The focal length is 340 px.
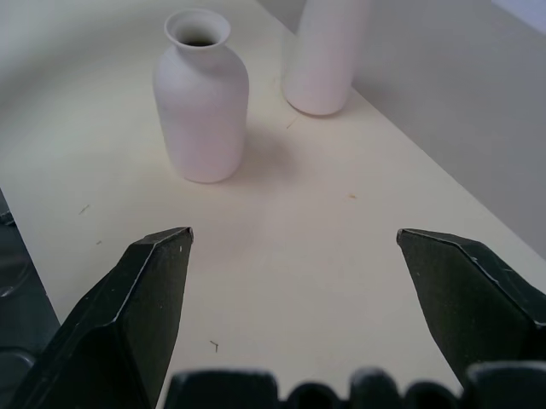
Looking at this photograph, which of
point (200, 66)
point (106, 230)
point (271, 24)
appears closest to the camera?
point (200, 66)

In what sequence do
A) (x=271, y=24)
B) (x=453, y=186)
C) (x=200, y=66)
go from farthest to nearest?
(x=271, y=24), (x=453, y=186), (x=200, y=66)

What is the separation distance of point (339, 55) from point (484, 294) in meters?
0.320

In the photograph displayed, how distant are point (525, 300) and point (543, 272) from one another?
0.374m

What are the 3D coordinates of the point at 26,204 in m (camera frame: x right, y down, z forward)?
(-0.218, 0.000, 0.299)

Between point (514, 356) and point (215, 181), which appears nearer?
point (514, 356)

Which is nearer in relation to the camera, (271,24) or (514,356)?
(514,356)

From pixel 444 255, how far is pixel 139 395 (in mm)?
73

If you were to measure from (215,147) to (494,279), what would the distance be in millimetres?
254

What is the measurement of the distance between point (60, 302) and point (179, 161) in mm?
153

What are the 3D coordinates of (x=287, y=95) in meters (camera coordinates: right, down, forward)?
(0.023, -0.126, 0.392)

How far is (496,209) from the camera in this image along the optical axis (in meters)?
0.383

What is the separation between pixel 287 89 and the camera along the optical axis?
389mm

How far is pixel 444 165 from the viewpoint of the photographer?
407mm

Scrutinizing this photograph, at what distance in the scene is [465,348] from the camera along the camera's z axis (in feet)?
0.239

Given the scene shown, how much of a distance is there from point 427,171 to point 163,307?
39.0 cm

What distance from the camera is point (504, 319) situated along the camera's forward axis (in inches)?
2.47

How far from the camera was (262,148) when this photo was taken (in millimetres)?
374

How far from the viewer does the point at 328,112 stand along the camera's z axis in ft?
1.320

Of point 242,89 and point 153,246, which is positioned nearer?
point 153,246

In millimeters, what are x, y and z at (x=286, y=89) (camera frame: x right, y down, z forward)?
(21, -133, 392)

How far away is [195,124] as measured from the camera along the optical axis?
26.7 centimetres

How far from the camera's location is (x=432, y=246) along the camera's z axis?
8.5 centimetres
